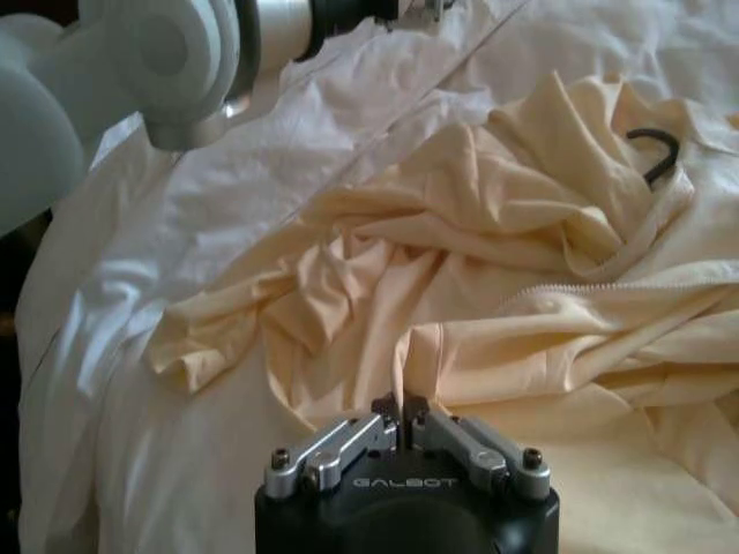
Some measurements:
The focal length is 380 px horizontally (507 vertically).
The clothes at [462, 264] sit 41 cm from the camera.
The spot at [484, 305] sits 37 cm from the camera.
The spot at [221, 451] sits 36 cm from the camera.
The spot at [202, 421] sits 38 cm from the camera.
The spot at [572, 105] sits 45 cm from the camera.
